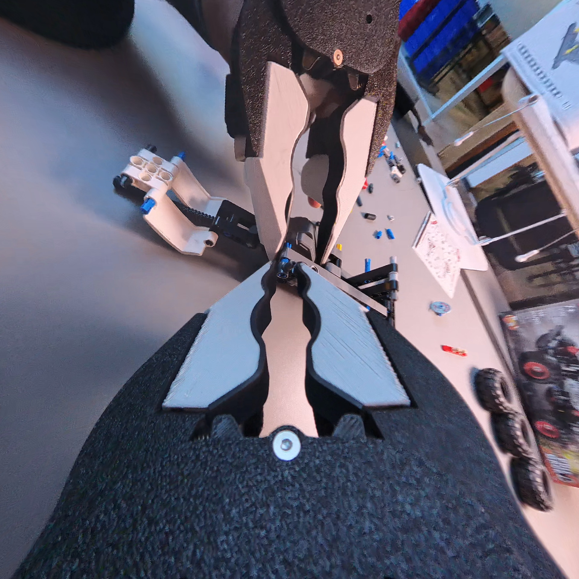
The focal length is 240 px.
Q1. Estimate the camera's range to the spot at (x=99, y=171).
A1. 0.156 m

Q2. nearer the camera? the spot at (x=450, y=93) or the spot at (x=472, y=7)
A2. the spot at (x=472, y=7)

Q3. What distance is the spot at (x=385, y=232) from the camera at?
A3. 0.333 m

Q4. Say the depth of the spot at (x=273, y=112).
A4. 0.121 m

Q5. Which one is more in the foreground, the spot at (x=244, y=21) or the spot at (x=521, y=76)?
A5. the spot at (x=244, y=21)

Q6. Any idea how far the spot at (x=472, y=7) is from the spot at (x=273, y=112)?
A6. 5.323 m

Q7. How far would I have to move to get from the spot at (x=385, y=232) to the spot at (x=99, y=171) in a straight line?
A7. 0.310 m

